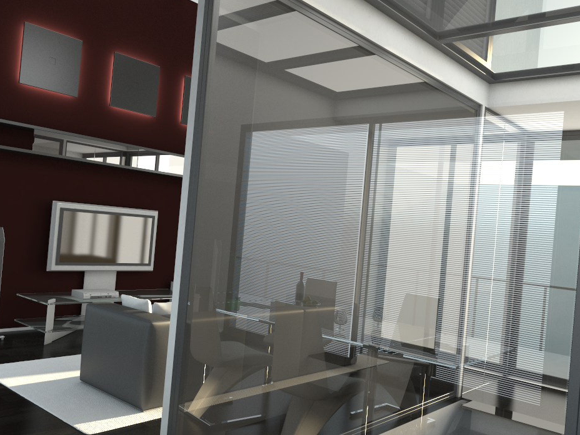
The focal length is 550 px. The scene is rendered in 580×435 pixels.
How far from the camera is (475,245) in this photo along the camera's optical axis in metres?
1.69

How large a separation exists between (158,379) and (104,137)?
3.92m

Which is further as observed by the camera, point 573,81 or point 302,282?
point 302,282

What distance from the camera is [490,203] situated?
5.46 feet

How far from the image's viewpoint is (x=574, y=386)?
148 centimetres

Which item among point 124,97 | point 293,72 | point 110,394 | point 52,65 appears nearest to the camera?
point 293,72

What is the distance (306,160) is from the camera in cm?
215

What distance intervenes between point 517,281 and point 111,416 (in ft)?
10.4

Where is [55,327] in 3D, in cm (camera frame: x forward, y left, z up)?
(595, 251, -118)

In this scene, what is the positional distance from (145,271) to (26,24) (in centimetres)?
331

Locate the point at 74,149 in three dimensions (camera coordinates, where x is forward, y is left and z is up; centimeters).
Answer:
(637, 247, 78)

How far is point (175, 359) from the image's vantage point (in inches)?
101

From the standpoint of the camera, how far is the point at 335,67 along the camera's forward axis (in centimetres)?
209

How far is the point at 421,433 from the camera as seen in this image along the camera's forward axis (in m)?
1.76

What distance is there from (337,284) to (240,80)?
1019mm

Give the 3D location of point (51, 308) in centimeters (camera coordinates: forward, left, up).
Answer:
(578, 249, -95)

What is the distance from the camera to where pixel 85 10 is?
264 inches

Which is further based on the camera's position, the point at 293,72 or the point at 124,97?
the point at 124,97

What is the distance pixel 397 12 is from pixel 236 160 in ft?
2.96

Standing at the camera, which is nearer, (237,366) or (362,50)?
(362,50)

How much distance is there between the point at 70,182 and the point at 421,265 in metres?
5.78

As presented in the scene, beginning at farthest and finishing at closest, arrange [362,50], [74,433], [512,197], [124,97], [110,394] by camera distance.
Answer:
1. [124,97]
2. [110,394]
3. [74,433]
4. [362,50]
5. [512,197]

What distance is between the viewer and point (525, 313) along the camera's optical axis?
158 centimetres
